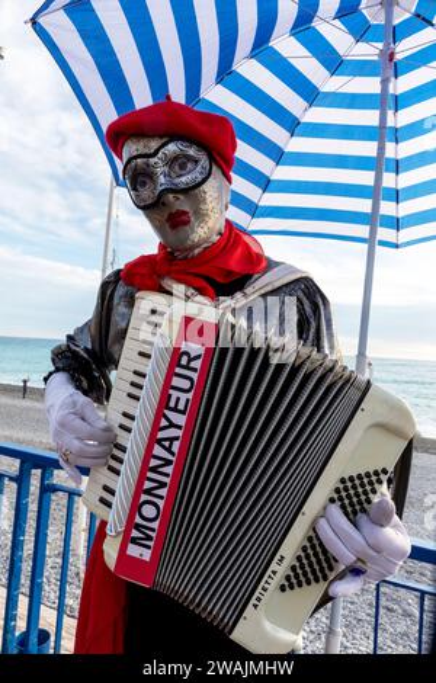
1. Give me the range from the camera to the white glove at <76, 426>.
A) 1.25m B) 0.66m
A)
2. what depth is the white accordion keyboard at <127, 397> at
A) 0.51m B) 1.19m C) 0.33m D) 0.78m
B)
3. Work out how far the decorated eye mask at <166, 172> is from the camera's viewpoint.
A) 1.29m B) 2.64m
A)
4. Does the white mask at <175, 194> fall at a range of less than 0.8m from the camera?
A) No B) Yes
A)
5. Pixel <105, 326> is how far from the camera?
A) 2.65m B) 0.75m C) 1.41m D) 4.96m
C)
